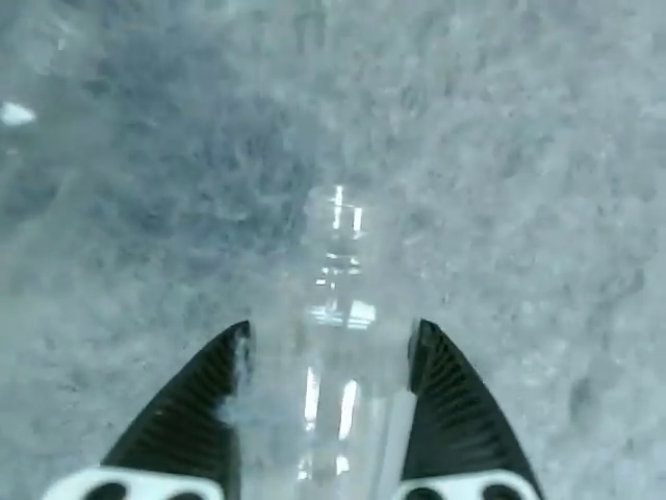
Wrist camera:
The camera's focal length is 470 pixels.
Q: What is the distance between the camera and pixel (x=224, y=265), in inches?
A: 5.6in or so.
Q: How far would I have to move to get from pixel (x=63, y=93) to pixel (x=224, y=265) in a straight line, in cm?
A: Just about 6.3cm.
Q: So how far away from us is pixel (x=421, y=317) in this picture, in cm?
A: Close to 15.3cm.
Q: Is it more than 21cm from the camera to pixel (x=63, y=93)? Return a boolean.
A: False
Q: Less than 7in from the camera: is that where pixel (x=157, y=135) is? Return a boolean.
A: True
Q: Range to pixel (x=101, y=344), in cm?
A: Around 14.4cm.
